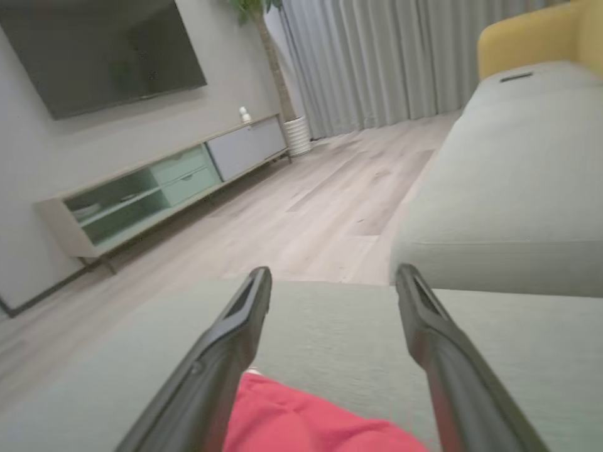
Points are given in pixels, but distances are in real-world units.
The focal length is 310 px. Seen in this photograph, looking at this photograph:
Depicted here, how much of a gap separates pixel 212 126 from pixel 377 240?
7.200 ft

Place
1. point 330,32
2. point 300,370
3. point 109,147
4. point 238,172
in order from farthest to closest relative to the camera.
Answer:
1. point 330,32
2. point 238,172
3. point 109,147
4. point 300,370

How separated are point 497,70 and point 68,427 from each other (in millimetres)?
2884

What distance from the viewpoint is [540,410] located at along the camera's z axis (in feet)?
0.59

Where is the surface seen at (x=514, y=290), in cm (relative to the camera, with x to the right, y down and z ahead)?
(31.8, 9.5, 42.8)

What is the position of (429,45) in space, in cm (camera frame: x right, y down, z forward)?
(127.3, -179.8, 308.5)

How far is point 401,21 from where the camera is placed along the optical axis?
3116 mm

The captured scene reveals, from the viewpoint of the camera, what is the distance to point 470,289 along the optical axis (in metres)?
0.46

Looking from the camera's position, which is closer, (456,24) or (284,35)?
(456,24)

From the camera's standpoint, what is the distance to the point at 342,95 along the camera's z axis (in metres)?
3.78

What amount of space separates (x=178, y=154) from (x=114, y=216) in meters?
0.56

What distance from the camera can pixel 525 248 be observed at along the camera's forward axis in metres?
0.42

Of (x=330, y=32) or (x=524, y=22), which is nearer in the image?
(x=524, y=22)

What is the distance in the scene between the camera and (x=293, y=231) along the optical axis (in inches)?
63.51

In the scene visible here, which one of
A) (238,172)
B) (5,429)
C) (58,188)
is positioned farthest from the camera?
(238,172)

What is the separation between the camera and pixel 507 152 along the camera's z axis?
2.156 ft

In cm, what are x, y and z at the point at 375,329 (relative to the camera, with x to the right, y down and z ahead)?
(7.6, 10.7, 30.5)

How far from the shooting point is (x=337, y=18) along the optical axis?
11.232ft

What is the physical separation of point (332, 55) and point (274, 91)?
781 millimetres

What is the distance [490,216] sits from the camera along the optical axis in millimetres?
479

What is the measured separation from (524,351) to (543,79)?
160.3cm

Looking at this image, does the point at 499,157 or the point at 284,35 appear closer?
the point at 499,157

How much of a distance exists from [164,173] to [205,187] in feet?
1.06
